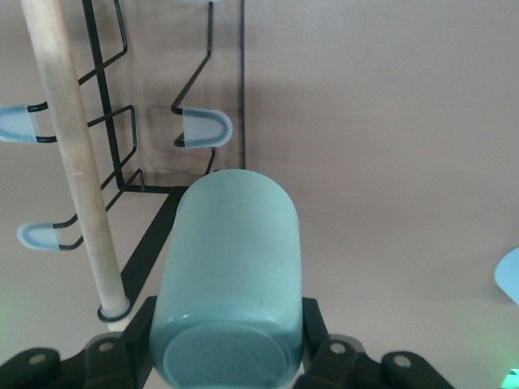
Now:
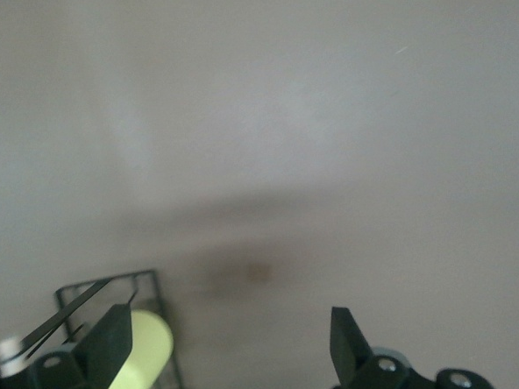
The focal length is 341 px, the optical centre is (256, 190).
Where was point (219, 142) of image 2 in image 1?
out of view
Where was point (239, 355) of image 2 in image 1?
[309, 96]
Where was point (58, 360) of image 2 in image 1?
on the gripper
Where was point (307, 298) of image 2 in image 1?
[437, 18]
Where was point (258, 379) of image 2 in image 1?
[326, 137]
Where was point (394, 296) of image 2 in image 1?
out of view
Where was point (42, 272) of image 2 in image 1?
out of view
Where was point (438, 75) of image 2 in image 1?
out of view
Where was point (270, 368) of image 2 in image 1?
[347, 123]
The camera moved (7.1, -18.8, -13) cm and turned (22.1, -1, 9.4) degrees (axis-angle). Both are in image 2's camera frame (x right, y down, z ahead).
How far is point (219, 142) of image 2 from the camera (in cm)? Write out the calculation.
In image 1: out of view, so can't triangulate
Depth ≈ 41.8 cm
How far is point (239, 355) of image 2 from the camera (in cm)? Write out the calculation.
In image 1: (309, 96)
Lens distortion: small
Corrected for the turn = (309, 96) rotated by (-22.1, 1, -9.4) degrees = (308, 222)
Shift in y = 222 − 355 = -133 px
Pixels from centre = 222 − 190 = 32 px
Depth = (focal length × move down − pixels from centre × move ahead) / shift = (341 × (-18.8) − 32 × (-13)) / (-133) = (-6410.8 − (-416)) / (-133) = -5994.8 / (-133) = 45.1 cm
